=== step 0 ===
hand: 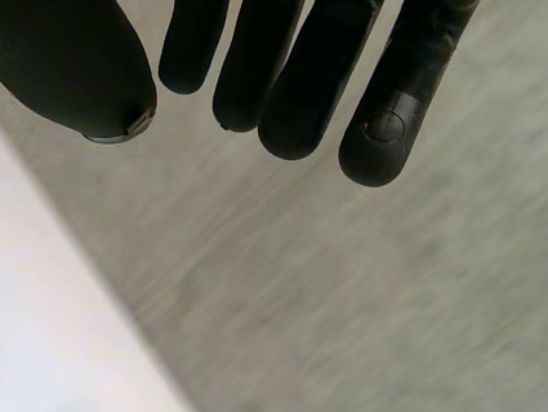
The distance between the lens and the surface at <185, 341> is 75 centimeters.
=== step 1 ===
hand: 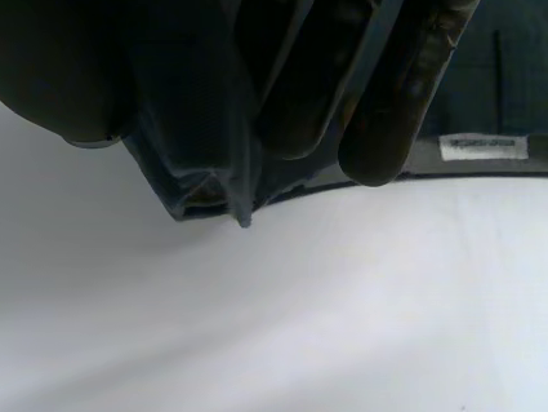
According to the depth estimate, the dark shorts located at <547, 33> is 33 centimeters from the camera.
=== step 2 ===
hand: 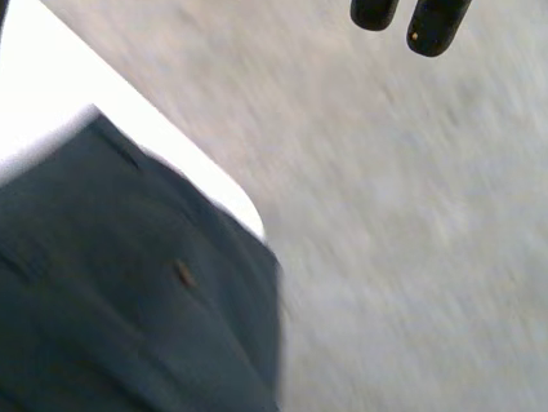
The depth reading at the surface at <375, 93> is 60 centimeters.
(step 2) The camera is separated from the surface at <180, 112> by 62 centimeters.
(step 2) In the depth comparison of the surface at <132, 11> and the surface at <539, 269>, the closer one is the surface at <132, 11>.
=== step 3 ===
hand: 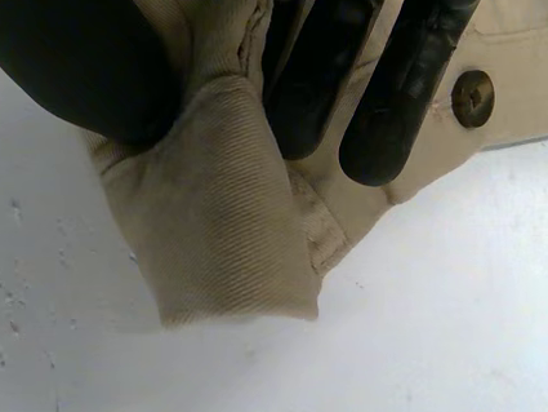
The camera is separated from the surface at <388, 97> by 12 centimeters.
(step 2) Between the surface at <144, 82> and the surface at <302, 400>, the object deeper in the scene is the surface at <302, 400>.
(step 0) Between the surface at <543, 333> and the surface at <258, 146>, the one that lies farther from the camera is the surface at <258, 146>.
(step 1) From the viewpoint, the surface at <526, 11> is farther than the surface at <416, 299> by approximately 6 centimeters.
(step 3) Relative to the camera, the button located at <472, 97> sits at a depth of 19 centimeters.
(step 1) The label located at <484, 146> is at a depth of 30 centimeters.
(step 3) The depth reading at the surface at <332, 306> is 15 centimeters.
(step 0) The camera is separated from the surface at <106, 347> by 67 centimeters.
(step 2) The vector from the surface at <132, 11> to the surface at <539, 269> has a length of 60 centimeters.
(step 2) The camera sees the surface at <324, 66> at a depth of 58 centimeters.
